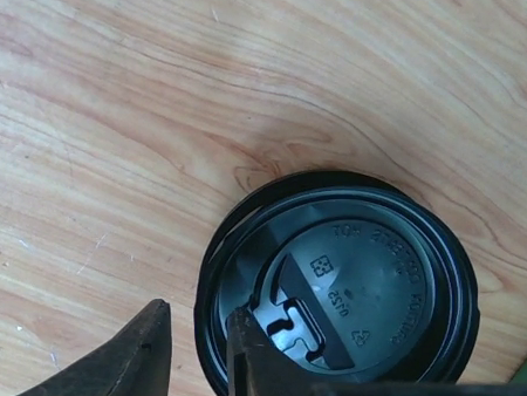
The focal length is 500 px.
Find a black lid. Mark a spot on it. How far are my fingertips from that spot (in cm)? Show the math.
Where the fingertips would meet: at (197, 312), depth: about 14.9 cm
Black lid: at (344, 265), depth: about 16.5 cm
Ahead = object depth - fingertip depth = 16.5 - 14.9 = 1.6 cm
Right of the fingertips: about 4.8 cm
Down from the fingertips: about -1.3 cm
Distance = sqrt(ahead^2 + right^2 + down^2) = sqrt(1.6^2 + 4.8^2 + (-1.3)^2) = 5.2 cm
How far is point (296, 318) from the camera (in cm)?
17.0
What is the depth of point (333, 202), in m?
0.15
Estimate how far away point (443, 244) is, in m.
0.16
